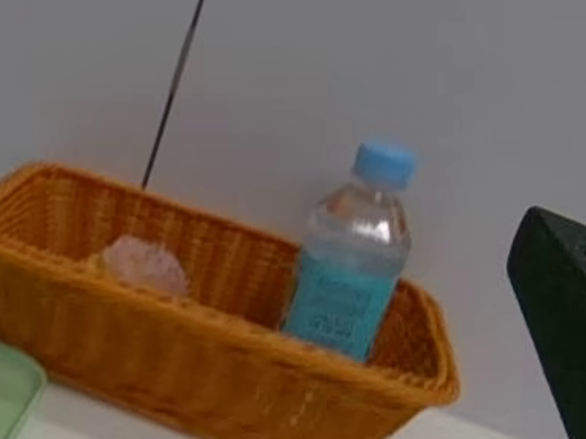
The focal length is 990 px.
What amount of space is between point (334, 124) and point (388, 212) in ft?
0.41

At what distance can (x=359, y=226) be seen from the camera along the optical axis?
1.912ft

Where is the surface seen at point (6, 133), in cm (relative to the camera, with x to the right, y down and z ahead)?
(-20.5, -6.4, 69.8)

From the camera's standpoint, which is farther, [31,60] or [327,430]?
[31,60]

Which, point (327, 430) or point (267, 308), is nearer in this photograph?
point (327, 430)

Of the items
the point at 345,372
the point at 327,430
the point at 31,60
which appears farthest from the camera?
the point at 31,60

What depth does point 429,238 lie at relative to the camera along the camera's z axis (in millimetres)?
714

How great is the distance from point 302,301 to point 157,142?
0.18 m

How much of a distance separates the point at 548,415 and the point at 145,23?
390 mm

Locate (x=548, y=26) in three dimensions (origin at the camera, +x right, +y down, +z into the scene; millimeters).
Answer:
(149, -117, 671)

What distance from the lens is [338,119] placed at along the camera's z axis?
2.270ft

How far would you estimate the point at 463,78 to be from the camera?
0.68 m

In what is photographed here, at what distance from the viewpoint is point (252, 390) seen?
555 mm

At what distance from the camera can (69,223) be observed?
0.69 meters

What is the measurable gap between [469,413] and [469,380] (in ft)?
0.09

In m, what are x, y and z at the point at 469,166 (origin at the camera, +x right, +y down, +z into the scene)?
(0.109, -0.033, 0.698)

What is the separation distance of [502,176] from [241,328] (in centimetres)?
24.8

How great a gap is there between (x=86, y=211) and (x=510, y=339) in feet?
1.00

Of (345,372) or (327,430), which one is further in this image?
(327,430)

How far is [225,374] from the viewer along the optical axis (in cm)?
55.1

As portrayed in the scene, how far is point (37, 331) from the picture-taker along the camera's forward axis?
55.9 cm

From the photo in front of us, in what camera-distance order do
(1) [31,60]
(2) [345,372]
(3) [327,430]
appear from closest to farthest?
(2) [345,372]
(3) [327,430]
(1) [31,60]

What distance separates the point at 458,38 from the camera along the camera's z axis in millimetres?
674
